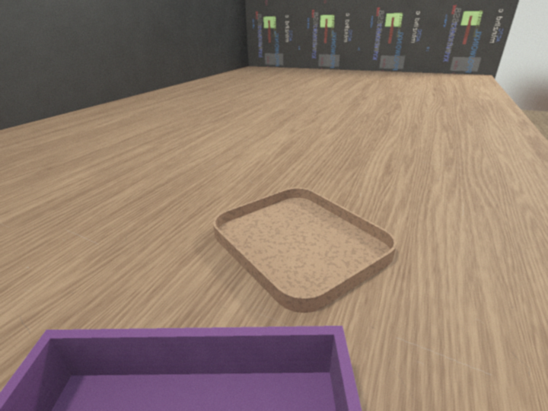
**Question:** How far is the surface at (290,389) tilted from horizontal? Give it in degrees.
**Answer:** 0

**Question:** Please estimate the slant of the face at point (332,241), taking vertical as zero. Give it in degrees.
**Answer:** 90

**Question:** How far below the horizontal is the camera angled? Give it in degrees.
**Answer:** 30

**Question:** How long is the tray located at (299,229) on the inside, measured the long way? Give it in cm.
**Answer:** 11.9

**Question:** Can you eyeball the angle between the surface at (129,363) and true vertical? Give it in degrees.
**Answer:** 0

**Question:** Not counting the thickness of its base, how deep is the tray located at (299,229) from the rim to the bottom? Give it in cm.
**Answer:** 1.1

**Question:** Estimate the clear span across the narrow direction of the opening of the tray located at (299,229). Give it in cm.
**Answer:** 10.1

